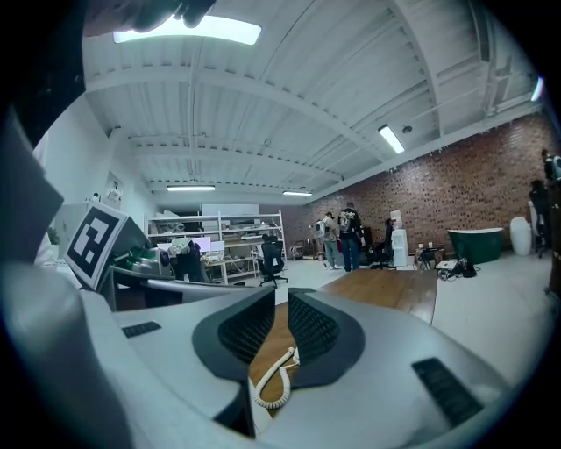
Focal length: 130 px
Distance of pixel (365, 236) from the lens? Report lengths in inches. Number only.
128.2

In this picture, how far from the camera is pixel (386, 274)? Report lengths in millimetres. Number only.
700

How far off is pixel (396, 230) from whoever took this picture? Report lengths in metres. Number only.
2.442

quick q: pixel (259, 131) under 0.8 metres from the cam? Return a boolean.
false

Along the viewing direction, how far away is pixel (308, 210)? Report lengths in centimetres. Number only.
573.5

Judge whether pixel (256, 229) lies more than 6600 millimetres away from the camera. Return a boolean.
false

